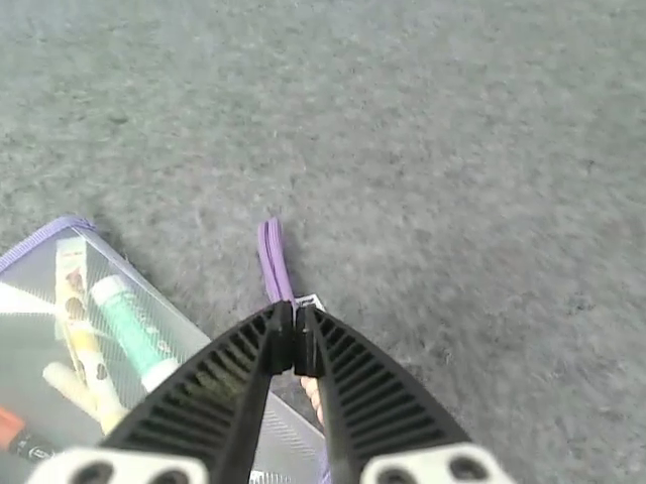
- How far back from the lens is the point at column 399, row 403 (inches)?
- 3.6 inches.
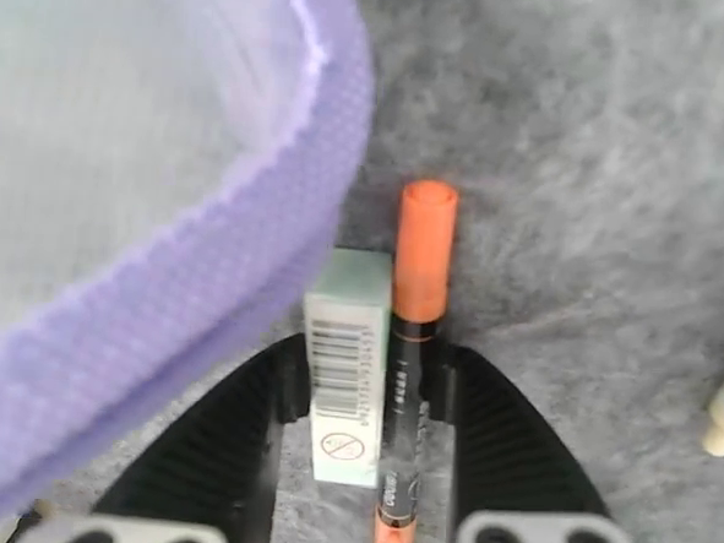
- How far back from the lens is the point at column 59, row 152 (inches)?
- 4.5 inches.
